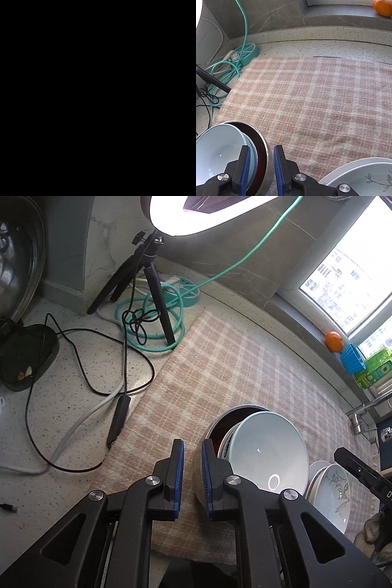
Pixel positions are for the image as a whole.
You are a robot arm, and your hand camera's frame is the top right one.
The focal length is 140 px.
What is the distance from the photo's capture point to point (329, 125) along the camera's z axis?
24.4 cm

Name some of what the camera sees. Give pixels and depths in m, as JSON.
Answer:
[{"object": "bowl", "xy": [218, 155], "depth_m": 0.170}]

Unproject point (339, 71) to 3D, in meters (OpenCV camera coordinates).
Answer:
(0.104, -0.060, 0.315)

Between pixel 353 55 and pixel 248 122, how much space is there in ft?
1.099

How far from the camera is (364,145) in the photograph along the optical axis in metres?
0.207

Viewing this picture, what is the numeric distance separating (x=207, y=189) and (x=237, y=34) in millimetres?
625

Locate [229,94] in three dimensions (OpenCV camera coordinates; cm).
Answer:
(-16.3, -1.0, 34.6)

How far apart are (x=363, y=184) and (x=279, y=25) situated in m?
0.509

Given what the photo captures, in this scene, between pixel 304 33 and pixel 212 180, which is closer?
pixel 212 180

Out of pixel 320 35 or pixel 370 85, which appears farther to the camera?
pixel 320 35

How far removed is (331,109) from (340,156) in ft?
0.280

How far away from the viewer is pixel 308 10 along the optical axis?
44.5 centimetres

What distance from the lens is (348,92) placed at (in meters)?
0.274

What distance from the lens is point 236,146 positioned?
6.78 inches

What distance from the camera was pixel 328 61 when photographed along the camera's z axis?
1.123 ft

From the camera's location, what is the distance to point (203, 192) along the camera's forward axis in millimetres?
50

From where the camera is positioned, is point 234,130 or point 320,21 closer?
point 234,130

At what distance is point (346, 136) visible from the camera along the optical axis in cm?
22.3
